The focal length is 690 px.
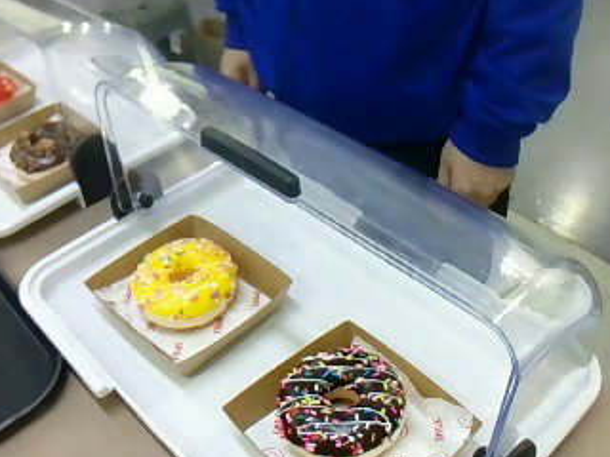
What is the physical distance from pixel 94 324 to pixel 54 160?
259 mm

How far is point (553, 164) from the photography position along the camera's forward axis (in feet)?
7.09

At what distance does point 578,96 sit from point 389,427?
7.725 ft

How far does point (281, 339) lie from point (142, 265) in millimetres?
144

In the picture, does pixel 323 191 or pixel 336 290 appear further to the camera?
pixel 336 290

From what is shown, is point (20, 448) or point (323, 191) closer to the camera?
point (323, 191)

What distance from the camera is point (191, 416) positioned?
0.51 meters

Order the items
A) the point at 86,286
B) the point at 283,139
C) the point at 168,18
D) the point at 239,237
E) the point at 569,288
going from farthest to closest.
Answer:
the point at 168,18 > the point at 239,237 > the point at 86,286 > the point at 283,139 > the point at 569,288

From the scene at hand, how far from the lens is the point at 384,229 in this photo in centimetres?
39.7

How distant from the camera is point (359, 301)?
0.60 metres

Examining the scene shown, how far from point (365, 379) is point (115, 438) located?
0.20 meters

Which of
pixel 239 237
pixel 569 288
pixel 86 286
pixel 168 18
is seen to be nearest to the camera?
pixel 569 288

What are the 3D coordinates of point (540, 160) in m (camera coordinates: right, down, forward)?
(0.777, -0.228, 2.180)

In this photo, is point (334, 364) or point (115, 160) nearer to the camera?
point (334, 364)

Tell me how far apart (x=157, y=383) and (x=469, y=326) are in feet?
0.87

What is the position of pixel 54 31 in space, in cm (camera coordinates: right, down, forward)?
(-25.1, -20.3, 64.7)

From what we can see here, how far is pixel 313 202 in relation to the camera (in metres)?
0.42

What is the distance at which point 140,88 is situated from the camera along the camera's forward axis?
54.1 cm

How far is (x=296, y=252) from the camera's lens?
25.69 inches

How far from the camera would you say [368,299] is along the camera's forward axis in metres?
0.60

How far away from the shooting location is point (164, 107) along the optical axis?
507mm

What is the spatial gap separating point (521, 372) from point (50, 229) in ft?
1.77

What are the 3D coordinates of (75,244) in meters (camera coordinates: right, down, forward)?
(-0.223, 0.014, 0.644)
